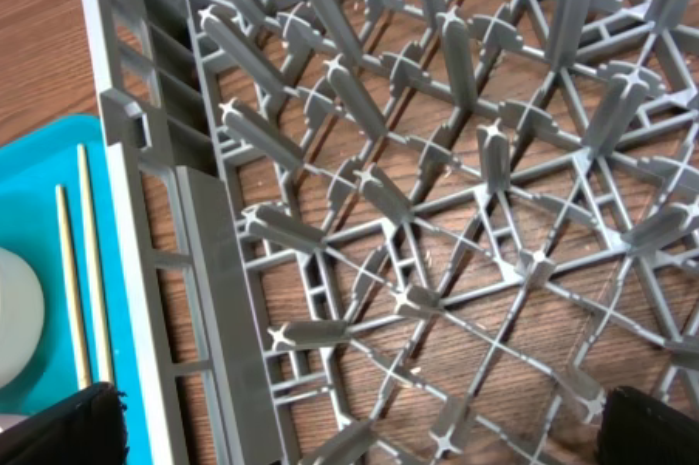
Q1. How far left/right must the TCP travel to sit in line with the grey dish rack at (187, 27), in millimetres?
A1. 123 millimetres left

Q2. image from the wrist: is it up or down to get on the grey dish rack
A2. Up

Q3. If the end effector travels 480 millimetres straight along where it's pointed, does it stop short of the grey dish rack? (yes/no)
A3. No

